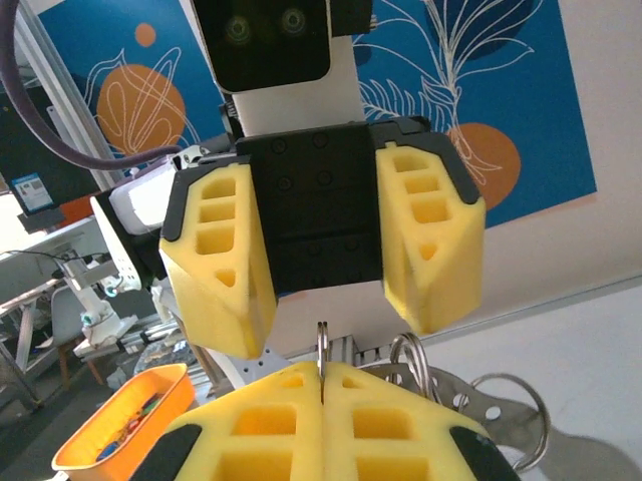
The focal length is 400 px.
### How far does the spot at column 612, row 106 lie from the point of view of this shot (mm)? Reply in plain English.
The z-distance from the camera to the spot at column 612, row 106 is 621 millimetres.

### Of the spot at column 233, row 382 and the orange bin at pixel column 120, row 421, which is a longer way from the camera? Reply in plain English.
Seen from the camera, of the spot at column 233, row 382 and the orange bin at pixel column 120, row 421 the further one is the orange bin at pixel column 120, row 421.

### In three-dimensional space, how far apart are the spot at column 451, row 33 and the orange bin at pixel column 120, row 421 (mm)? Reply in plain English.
The spot at column 451, row 33 and the orange bin at pixel column 120, row 421 are 919 millimetres apart.

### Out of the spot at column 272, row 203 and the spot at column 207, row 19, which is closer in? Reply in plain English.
Of the spot at column 272, row 203 and the spot at column 207, row 19, the shallower in depth is the spot at column 207, row 19.

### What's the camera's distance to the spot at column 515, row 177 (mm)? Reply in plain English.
The range from the camera to the spot at column 515, row 177 is 667 millimetres.

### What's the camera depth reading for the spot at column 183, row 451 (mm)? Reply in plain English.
From the look of it, the spot at column 183, row 451 is 57 millimetres from the camera.

